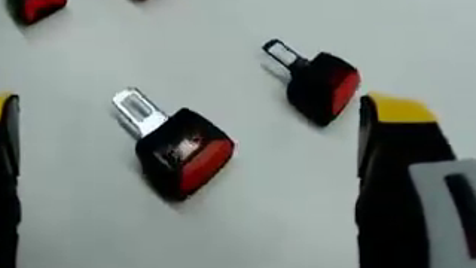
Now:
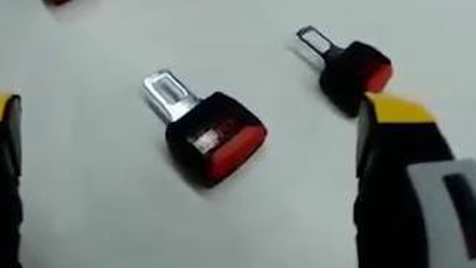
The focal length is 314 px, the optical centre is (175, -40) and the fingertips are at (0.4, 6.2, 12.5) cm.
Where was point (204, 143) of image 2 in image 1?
[172, 158]
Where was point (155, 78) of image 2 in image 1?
[123, 95]
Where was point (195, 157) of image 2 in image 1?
[164, 171]
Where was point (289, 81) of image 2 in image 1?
[257, 93]
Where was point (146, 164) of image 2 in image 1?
[117, 178]
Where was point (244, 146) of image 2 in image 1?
[213, 160]
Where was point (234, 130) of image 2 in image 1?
[201, 144]
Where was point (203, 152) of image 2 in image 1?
[171, 166]
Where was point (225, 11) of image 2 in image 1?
[191, 26]
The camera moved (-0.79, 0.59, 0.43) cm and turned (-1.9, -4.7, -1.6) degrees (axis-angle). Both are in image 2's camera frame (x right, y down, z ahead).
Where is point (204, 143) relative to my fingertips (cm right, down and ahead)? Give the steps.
Match in image 1: (172, 158)
Lens distortion: too large to triangulate
Estimated depth ≈ 14.8 cm
Right of the camera ≈ 1.5 cm
Down from the camera ≈ 9.8 cm
Offset = (right, down, depth) - fingertips = (1.5, 9.8, 14.8) - (0.4, 6.2, 12.5) = (1.1, 3.6, 2.3) cm
Would the fingertips close on that exact spot? no
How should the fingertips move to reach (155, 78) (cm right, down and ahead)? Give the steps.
Match in image 1: (123, 95)
Lens distortion: too large to triangulate
Estimated depth ≈ 21.4 cm
Right of the camera ≈ -1.5 cm
Down from the camera ≈ 8.4 cm
Offset = (right, down, depth) - fingertips = (-1.5, 8.4, 21.4) - (0.4, 6.2, 12.5) = (-1.9, 2.2, 8.9) cm
Would the fingertips close on that exact spot? no
